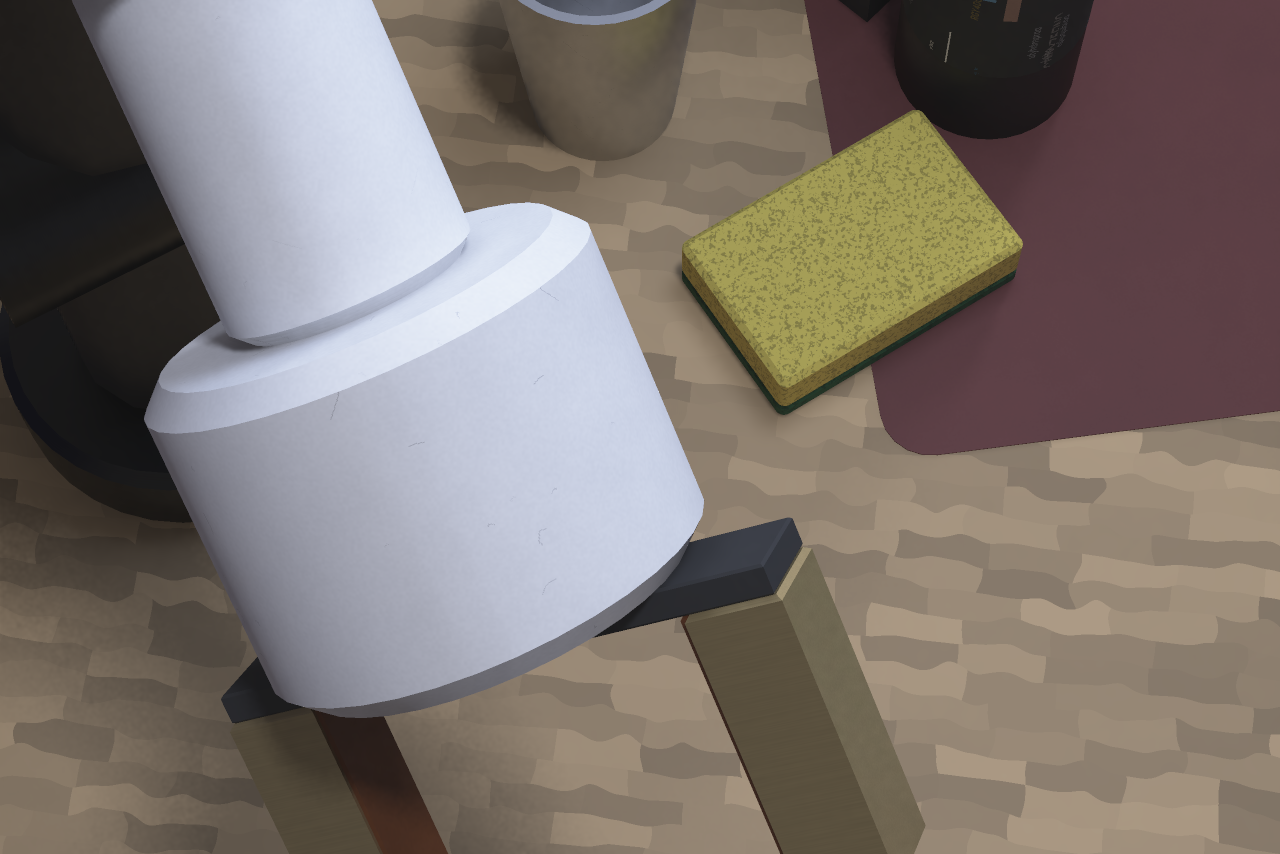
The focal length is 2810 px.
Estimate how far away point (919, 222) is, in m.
0.884
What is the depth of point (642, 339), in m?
0.896
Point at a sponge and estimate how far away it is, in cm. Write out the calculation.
Position in the image: (850, 261)
Endpoints: (722, 336), (977, 183)
Span in the image = sqrt((977 - 722)^2 + (336 - 183)^2) = 297 px
Actual span ≈ 9.4 cm
Distance = focal length * actual span / span in the image = 2810 * 9.4 / 297 = 88.9 cm
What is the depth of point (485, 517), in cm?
45.4
